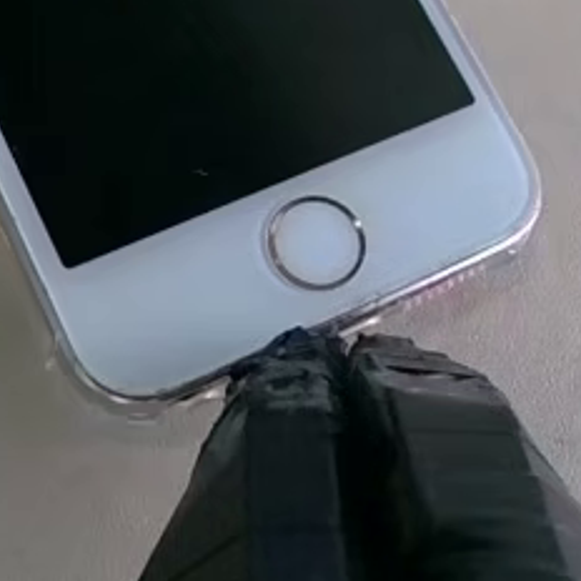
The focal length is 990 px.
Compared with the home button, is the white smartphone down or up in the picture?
up
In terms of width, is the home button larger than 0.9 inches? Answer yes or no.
no
